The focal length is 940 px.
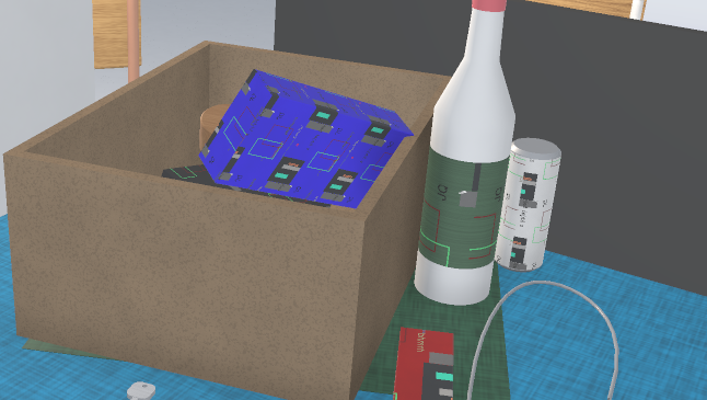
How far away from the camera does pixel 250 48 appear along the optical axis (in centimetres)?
108.4

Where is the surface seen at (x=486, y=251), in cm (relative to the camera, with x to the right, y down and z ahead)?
(12.8, 4.9, 91.0)

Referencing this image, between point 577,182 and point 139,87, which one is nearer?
point 139,87

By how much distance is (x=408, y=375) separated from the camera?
2.421 ft

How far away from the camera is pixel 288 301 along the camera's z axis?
729mm

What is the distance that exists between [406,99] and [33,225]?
45.0 cm

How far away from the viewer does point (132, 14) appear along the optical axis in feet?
7.46

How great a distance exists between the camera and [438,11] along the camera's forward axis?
1311 mm

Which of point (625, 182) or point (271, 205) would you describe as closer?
point (271, 205)

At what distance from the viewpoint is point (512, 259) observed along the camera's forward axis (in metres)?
0.99

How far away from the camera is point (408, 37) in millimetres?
1346

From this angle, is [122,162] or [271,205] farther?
[122,162]

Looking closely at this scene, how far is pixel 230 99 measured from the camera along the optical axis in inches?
43.72

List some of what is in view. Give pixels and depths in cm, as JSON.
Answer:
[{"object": "key", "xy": [138, 395], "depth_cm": 74.9}, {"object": "box", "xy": [301, 141], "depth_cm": 78.9}, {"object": "bottle", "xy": [467, 164], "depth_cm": 86.4}]

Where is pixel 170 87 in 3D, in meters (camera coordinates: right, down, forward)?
(-0.197, -0.121, 1.005)

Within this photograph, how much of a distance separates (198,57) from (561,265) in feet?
1.52

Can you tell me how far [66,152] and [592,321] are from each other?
0.52 m

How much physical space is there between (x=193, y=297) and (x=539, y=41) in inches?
27.28
